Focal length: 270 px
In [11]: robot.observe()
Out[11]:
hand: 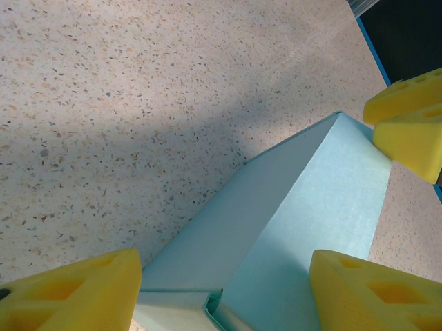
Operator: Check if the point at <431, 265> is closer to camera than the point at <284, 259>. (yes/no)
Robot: no
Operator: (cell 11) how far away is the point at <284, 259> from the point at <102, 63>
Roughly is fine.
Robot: about 19 centimeters
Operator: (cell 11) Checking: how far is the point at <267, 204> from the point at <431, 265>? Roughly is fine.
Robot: about 44 centimeters
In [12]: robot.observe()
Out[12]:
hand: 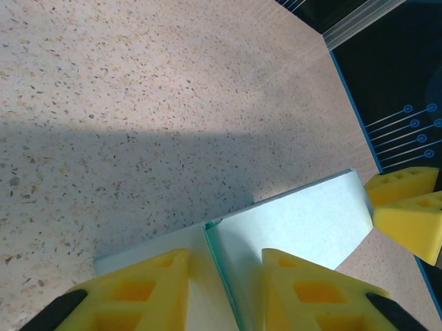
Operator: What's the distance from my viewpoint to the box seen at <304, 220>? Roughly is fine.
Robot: about 12 centimeters
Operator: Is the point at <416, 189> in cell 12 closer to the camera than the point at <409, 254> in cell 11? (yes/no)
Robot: yes
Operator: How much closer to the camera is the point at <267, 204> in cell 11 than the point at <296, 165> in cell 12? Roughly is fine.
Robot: 23 centimeters
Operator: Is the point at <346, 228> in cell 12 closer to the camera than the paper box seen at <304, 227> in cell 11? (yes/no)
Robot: no
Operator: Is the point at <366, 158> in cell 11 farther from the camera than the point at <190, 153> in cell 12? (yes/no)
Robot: no
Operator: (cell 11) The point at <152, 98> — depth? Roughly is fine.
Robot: about 22 centimeters
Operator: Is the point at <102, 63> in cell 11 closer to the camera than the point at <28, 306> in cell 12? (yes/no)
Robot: no
